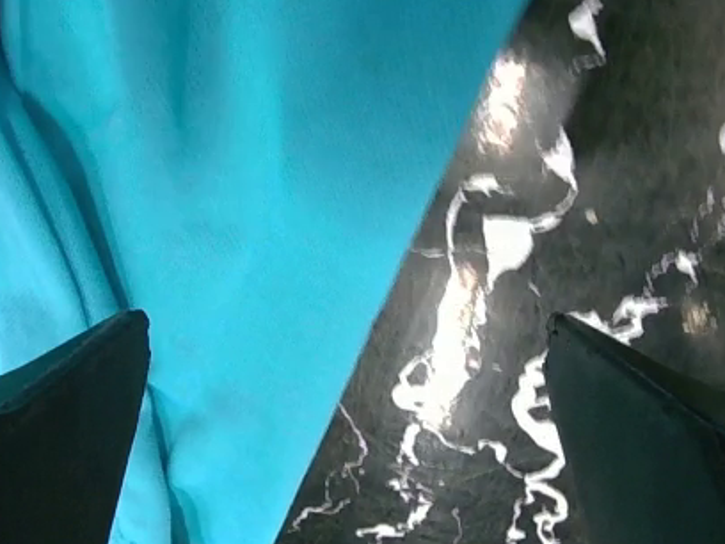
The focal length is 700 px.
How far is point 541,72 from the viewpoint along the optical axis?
15.2 cm

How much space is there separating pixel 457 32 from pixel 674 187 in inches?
2.62

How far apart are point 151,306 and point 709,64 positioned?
17.1 centimetres

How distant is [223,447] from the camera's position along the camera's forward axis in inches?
10.65

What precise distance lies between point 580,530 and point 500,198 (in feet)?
0.538

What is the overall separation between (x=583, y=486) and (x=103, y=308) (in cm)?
15.3

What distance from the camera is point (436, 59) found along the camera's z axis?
0.479ft

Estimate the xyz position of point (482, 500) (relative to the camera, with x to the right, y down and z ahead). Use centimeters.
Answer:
(4.7, 8.9, 27.7)

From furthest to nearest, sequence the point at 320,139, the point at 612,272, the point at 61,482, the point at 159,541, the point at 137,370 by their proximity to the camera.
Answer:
the point at 159,541, the point at 612,272, the point at 320,139, the point at 137,370, the point at 61,482

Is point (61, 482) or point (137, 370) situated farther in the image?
point (137, 370)

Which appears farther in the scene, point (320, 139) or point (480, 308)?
point (480, 308)

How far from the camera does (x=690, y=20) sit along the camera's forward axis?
0.139m

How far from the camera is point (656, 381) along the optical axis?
0.344 ft

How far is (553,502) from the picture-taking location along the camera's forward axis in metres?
0.268

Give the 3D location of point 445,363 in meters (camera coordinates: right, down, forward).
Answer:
(0.026, 0.029, 0.226)

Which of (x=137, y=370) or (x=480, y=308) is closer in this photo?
(x=137, y=370)

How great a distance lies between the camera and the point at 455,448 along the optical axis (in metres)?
0.257

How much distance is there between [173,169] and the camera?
18.0cm

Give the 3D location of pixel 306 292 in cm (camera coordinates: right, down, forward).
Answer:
(-1.6, 0.6, 20.3)

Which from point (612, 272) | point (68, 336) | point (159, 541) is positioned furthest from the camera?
point (159, 541)

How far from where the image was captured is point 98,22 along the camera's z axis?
153 millimetres

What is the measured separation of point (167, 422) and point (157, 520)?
0.058 metres

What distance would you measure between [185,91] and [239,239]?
50mm
